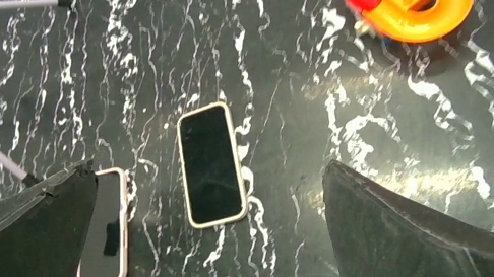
Measured only along the gripper's pointing direction, how far away from the fingertips is the phone at (214, 189) (mm)? Roughly is fine. Number only. 167
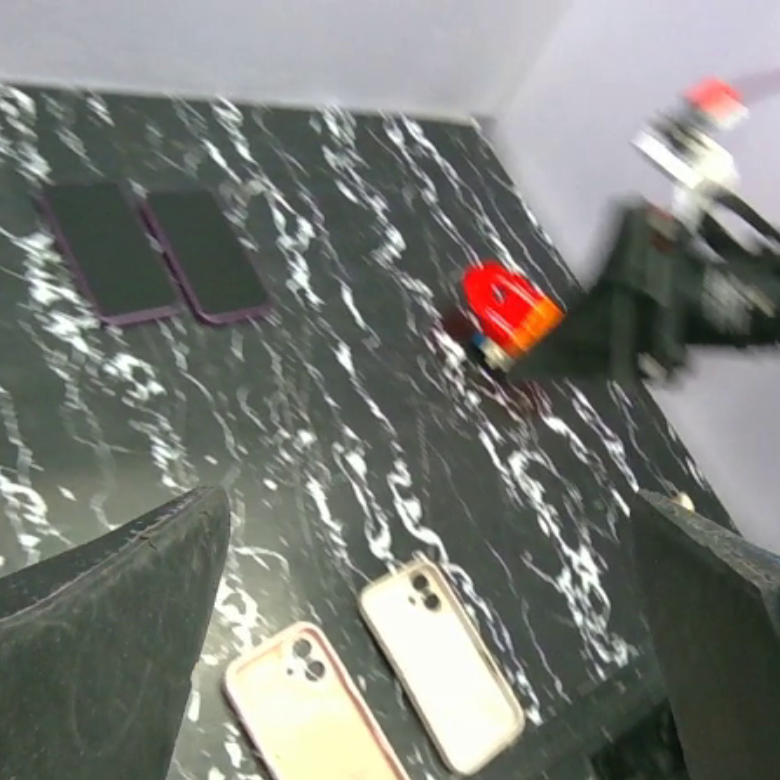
Measured only along the gripper's pointing direction, how far away from the fingertips is the beige case at (335, 768) (mm)? Roughly is fine. Number only. 33
